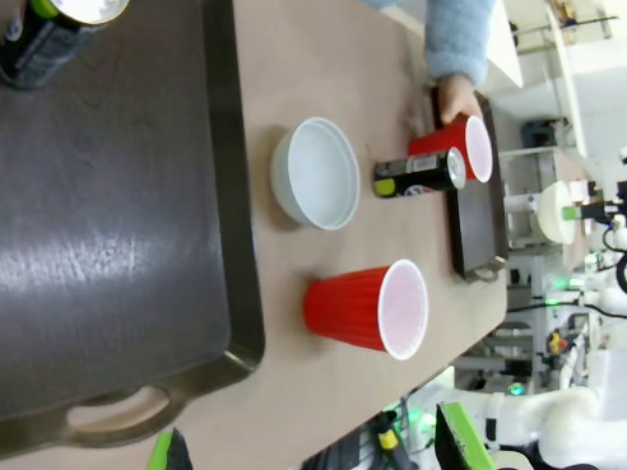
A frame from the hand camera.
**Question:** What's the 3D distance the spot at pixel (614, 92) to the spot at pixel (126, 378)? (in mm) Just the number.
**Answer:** 4403

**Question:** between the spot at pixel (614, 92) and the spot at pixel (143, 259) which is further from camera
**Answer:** spot at pixel (614, 92)

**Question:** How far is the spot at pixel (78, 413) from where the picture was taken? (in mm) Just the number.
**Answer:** 289

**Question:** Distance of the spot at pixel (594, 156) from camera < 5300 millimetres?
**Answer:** yes

